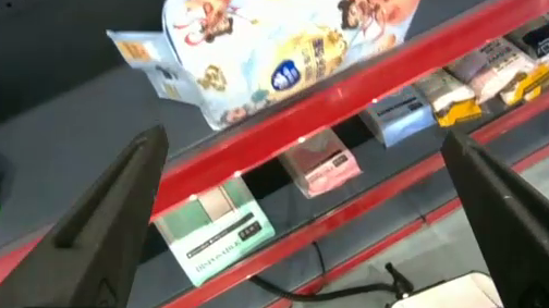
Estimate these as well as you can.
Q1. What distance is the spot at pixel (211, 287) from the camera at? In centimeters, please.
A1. 69.5

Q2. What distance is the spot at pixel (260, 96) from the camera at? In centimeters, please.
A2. 28.5

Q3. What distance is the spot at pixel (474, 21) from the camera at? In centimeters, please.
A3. 35.5

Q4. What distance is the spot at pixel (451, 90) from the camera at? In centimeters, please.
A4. 74.8

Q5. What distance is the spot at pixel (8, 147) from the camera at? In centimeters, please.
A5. 36.4

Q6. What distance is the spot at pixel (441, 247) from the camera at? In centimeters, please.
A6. 112.2

